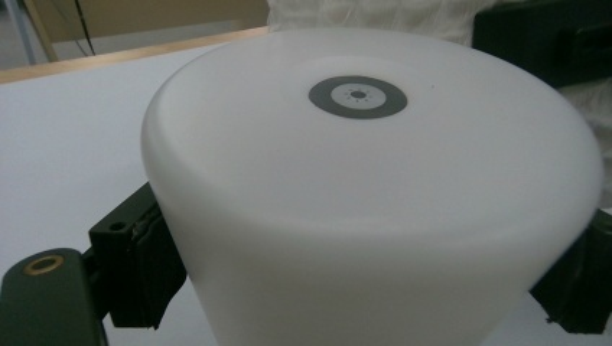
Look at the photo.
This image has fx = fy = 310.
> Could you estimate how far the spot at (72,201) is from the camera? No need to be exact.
8in
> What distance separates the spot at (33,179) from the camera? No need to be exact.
8in
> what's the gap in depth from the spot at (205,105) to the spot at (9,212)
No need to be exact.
5in
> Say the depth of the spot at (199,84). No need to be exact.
3in
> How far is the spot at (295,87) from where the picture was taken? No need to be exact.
3in
